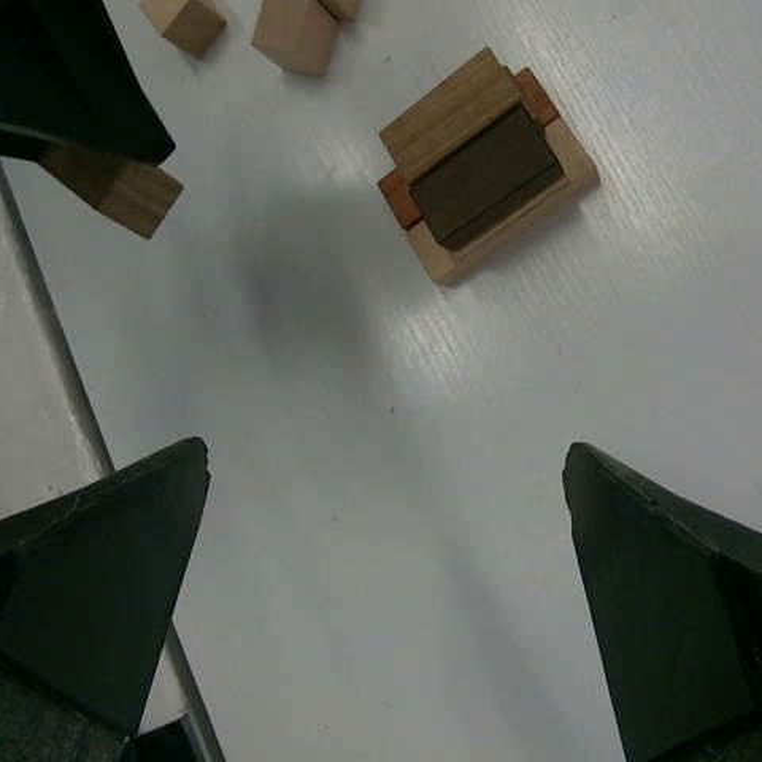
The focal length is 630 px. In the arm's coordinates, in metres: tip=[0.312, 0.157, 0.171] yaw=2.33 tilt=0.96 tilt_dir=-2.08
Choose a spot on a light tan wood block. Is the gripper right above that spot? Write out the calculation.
Light tan wood block: at (480, 91)
Spot straight below the gripper: (531, 423)
Error right in the picture ≈ -0.011 m
Error up in the picture ≈ 0.141 m
Picture right, in the arm's axes = (cos(yaw), sin(yaw)) = (cos(2.33), sin(2.33)) = (-0.688, 0.725)
Picture up, in the arm's axes = (-sin(yaw), cos(yaw)) = (-0.725, -0.688)
Move = error right × picture right + error up × picture up = -0.011 × (-0.688, 0.725) + 0.141 × (-0.725, -0.688) = (-0.095, -0.105) m
Goal = tip + move = (0.312, 0.157) + (-0.095, -0.105) = (0.217, 0.052) m
Length of the move = √((-0.095)² + (-0.105)²) = 0.142 m
Lined up (within 0.02 m)? 0.142 ≥ 0.02, so no
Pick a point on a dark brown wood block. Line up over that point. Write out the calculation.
Dark brown wood block: at (508, 165)
Spot straight below the gripper: (531, 423)
Error right in the picture ≈ 0.001 m
Error up in the picture ≈ 0.108 m
Picture right, in the arm's axes = (cos(yaw), sin(yaw)) = (cos(2.33), sin(2.33)) = (-0.688, 0.725)
Picture up, in the arm's axes = (-sin(yaw), cos(yaw)) = (-0.725, -0.688)
Move = error right × picture right + error up × picture up = 0.001 × (-0.688, 0.725) + 0.108 × (-0.725, -0.688) = (-0.079, -0.074) m
Goal = tip + move = (0.312, 0.157) + (-0.079, -0.074) = (0.233, 0.083) m
Length of the move = √((-0.079)² + (-0.074)²) = 0.108 m
Already lined up (within 0.02 m)? 0.108 ≥ 0.02, so no
